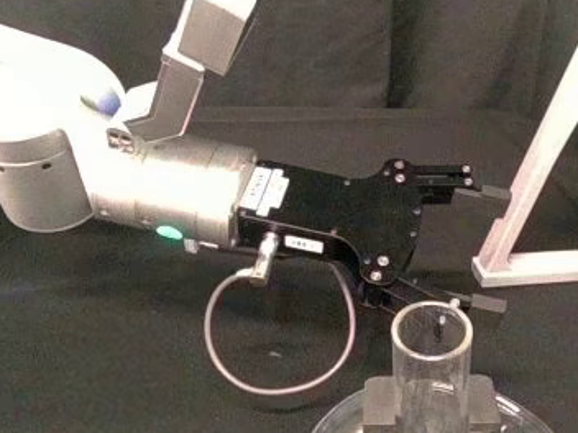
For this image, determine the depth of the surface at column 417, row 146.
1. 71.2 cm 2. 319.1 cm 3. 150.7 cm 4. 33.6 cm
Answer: 1.
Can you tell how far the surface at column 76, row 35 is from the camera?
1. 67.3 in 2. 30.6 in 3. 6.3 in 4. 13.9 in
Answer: 2.
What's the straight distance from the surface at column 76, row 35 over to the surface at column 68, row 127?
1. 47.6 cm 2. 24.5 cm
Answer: 1.
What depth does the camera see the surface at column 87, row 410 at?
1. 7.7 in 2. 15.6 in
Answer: 2.
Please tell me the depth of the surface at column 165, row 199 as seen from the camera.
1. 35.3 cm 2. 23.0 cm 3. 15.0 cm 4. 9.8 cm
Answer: 1.
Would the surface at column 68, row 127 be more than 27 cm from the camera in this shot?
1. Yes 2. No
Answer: 1.
